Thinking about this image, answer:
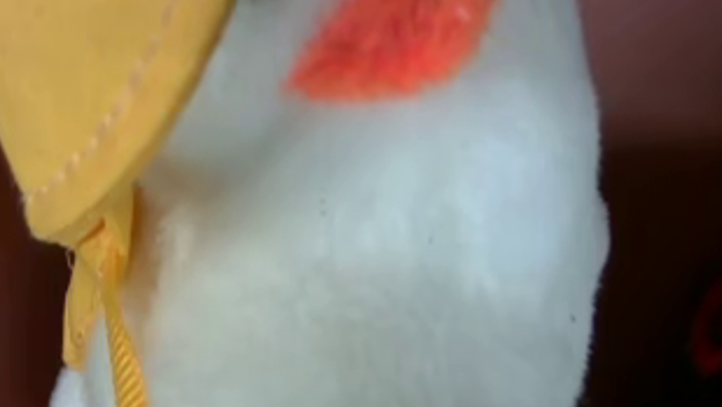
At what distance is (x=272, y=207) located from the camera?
0.067 metres

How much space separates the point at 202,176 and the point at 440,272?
0.075ft

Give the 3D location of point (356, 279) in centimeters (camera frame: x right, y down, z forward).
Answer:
(-0.1, 0.7, 6.7)

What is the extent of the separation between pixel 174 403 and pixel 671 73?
127 millimetres

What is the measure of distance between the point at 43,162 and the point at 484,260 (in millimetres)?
41

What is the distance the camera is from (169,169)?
0.069 m

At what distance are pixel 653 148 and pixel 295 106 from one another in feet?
0.380

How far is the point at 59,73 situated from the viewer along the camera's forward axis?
2.57 inches

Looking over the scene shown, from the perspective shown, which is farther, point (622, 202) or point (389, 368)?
point (622, 202)

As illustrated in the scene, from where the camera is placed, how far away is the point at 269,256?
6.7 cm

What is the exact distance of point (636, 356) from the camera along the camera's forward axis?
0.591 ft

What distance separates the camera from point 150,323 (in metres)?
0.068

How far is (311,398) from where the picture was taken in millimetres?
66

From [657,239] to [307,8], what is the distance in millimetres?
126

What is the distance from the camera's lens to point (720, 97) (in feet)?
0.516

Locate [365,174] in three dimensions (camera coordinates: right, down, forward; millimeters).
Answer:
(0, -3, 68)

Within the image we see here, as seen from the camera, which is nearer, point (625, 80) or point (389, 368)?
point (389, 368)

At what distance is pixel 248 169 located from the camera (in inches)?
2.65

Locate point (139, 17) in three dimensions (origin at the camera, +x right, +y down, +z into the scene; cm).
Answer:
(-1.8, -1.5, 6.0)

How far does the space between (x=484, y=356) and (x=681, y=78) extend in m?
0.110

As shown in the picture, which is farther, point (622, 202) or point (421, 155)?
point (622, 202)
